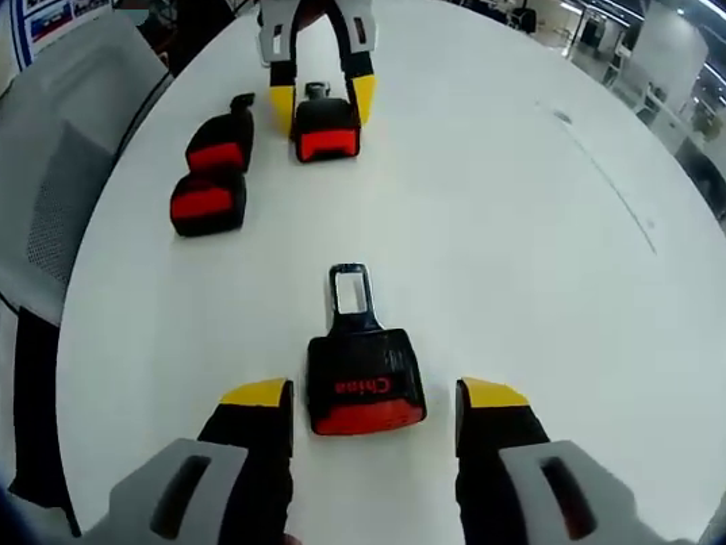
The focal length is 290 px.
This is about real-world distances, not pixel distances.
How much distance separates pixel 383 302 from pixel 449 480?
109 mm

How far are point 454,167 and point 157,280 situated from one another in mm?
259

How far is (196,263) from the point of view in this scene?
169 mm

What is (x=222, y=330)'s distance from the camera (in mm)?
147

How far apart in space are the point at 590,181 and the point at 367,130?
0.29 meters

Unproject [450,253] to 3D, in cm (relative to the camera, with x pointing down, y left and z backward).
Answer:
(-1.3, -6.0, -18.8)

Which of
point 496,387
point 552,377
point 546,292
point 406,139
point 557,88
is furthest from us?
point 557,88

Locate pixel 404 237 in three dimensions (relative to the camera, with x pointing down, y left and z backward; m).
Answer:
(-0.024, -0.028, -0.192)

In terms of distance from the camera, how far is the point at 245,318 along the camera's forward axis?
0.15 meters

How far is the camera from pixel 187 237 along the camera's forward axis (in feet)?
0.59

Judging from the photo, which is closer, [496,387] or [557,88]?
[496,387]

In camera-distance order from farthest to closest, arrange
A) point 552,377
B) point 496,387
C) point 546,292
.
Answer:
point 546,292 → point 552,377 → point 496,387

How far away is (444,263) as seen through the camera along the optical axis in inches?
7.22

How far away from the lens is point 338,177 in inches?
8.62

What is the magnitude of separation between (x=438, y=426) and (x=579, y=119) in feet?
1.69

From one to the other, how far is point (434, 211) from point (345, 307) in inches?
4.21

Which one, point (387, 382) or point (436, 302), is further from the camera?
point (436, 302)

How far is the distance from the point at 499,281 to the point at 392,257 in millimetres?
76

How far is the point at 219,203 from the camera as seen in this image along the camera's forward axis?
160 mm

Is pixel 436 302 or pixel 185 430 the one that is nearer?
pixel 185 430

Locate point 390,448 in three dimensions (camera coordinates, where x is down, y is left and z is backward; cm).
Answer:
(8.7, -1.4, -12.3)

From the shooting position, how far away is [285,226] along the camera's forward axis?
0.19 meters

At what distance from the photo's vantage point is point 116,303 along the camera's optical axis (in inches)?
5.72
